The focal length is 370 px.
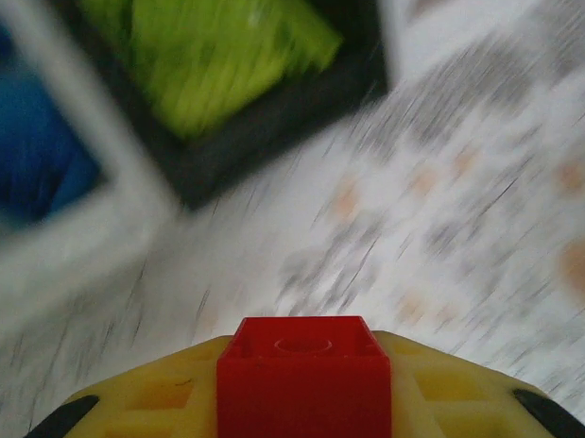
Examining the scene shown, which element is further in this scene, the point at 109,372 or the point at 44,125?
the point at 109,372

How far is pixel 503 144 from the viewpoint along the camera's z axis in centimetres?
21.4

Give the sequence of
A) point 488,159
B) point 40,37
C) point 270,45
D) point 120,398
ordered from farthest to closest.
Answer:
point 488,159 > point 270,45 > point 40,37 > point 120,398

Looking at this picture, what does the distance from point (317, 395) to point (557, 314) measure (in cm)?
18.5

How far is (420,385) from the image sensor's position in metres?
0.069

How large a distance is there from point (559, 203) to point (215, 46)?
207 mm

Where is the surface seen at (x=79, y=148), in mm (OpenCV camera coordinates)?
(-90, -30, 156)

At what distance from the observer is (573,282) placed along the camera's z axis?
0.195m

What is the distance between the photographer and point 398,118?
0.696 ft

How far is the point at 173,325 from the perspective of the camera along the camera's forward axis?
6.70 inches

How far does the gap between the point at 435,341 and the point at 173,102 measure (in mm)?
171

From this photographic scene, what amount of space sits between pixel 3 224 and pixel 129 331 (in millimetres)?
70

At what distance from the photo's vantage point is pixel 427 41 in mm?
178

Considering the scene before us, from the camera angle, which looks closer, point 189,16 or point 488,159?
point 189,16

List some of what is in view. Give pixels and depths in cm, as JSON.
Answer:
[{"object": "black bin", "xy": [275, 143], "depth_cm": 15.8}, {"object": "red lego", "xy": [303, 383], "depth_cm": 6.4}]

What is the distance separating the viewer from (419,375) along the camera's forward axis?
0.070 meters

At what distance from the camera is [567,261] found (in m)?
0.198

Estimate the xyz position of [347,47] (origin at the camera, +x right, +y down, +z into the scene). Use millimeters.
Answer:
(26, -82, 174)
